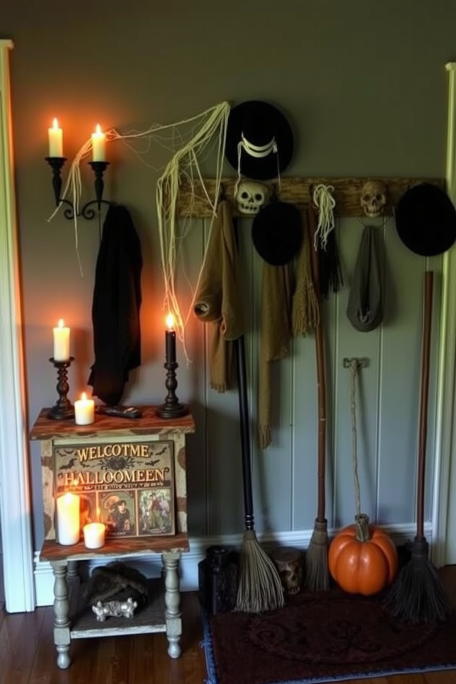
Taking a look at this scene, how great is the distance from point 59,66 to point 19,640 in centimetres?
200

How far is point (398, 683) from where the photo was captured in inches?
83.3

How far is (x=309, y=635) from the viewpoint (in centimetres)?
233

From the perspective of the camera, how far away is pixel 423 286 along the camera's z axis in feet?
8.93

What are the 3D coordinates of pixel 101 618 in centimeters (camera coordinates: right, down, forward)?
(-42, 92, 229)

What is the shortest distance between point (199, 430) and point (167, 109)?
119 cm

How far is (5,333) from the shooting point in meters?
2.45

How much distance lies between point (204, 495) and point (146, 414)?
1.54 ft

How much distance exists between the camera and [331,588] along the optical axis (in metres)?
2.64

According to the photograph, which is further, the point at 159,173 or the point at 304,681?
the point at 159,173

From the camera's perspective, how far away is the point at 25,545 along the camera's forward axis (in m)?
2.55

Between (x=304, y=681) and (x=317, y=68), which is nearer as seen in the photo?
(x=304, y=681)

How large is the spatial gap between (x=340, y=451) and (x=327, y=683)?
90 centimetres

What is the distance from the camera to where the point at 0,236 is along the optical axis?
7.89ft

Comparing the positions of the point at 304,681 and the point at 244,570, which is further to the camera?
the point at 244,570

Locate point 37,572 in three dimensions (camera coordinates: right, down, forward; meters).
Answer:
(-0.72, 0.87, 2.58)

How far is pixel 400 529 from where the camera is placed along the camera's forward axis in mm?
2840

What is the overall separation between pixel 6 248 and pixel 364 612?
182cm

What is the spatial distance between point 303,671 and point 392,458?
3.13ft

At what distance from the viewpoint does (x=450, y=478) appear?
283cm

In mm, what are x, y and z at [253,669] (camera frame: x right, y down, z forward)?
(79, 1031, 2164)
